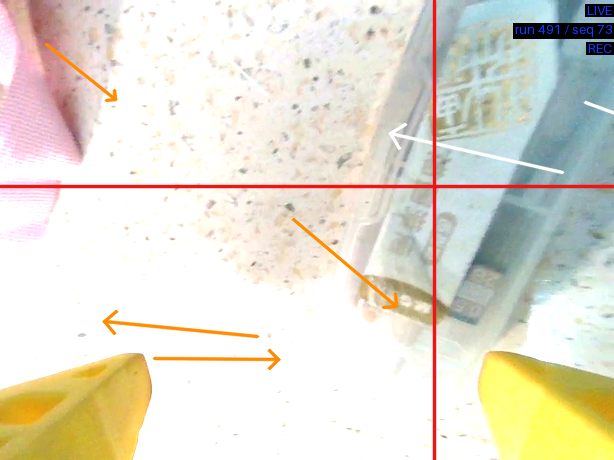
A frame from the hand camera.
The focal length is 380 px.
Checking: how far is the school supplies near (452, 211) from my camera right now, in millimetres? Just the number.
85
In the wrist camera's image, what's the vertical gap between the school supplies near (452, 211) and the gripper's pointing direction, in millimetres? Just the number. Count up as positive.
39
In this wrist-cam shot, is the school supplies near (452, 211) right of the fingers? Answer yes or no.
Yes
